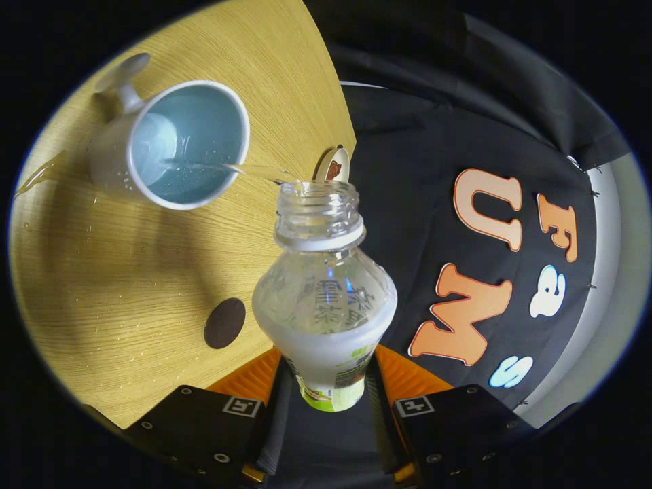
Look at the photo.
the dark round coaster at [223, 323] z distance from camera (mm) = 329
distance from camera to point [163, 300] (mm) = 212
depth to point [474, 187] (mm) = 615
point [443, 344] camera depth (mm) = 559
foreground pick, point [393, 384] vs point [222, 406] = point [222, 406]
camera-to-point [316, 219] distance (mm) = 73
depth at point [454, 193] (mm) = 631
